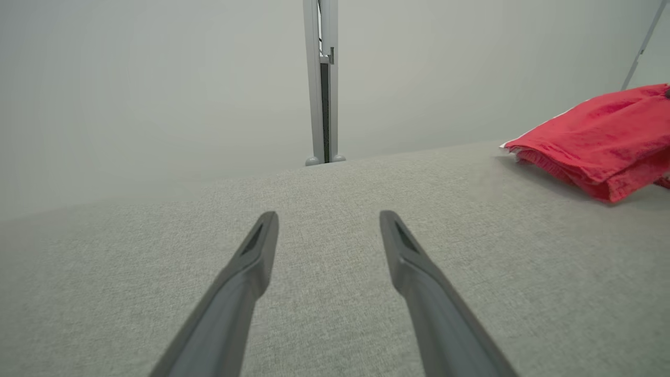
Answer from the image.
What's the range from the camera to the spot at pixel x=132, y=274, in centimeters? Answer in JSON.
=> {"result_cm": 20.4}
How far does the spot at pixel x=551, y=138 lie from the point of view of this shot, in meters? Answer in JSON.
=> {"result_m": 0.292}
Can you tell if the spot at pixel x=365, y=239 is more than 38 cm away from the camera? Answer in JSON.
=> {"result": false}
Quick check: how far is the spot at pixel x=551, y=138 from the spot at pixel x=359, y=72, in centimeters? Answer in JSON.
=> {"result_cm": 45.3}
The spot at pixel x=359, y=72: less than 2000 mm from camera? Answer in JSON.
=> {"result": true}
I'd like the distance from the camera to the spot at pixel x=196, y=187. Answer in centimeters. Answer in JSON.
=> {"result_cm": 34.0}
